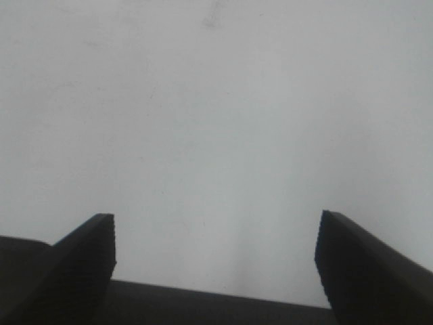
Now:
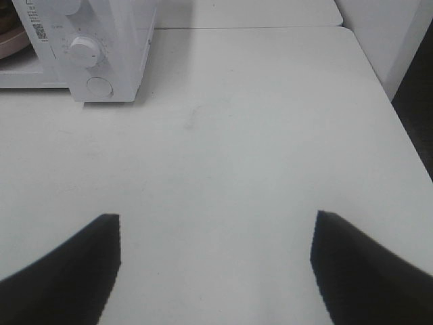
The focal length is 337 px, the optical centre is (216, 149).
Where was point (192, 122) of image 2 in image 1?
[213, 20]
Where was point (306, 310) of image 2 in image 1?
[309, 249]
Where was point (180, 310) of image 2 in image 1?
[182, 233]
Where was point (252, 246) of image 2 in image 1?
[263, 177]
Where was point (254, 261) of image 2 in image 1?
[263, 194]
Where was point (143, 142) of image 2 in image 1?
[153, 38]
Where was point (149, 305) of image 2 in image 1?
[151, 223]
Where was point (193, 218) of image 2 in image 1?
[204, 138]
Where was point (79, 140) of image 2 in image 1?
[78, 25]
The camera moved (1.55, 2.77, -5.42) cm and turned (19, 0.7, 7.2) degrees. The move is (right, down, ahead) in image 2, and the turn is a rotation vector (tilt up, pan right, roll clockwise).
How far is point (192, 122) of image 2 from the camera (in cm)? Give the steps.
Match in image 1: (213, 20)
Lens distortion: small
With the camera's turn undone = (213, 20) rotated by (-19, -0.7, -7.2) degrees = (201, 139)
Disparity in y = 139 - 122 = 17 px
Pixels from centre = 139 - 149 = -10 px
Depth = (focal length · move down - pixels from centre · move ahead) / disparity = (337 · 2.77 - (-10) · (-5.42)) / 17 = (933.49 - 54.2) / 17 = 879.29 / 17 = 51.7 cm
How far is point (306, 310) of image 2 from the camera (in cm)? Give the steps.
Match in image 1: (309, 249)
Lens distortion: small
With the camera's turn undone = (309, 249) rotated by (-19, -0.7, -7.2) degrees = (341, 373)
Disparity in y = 373 - 310 = 63 px
Pixels from centre = 373 - 149 = 224 px
Depth = (focal length · move down - pixels from centre · move ahead) / disparity = (337 · 2.77 - 224 · (-5.42)) / 63 = (933.49 - (-1214.08)) / 63 = 2147.57 / 63 = 34.1 cm
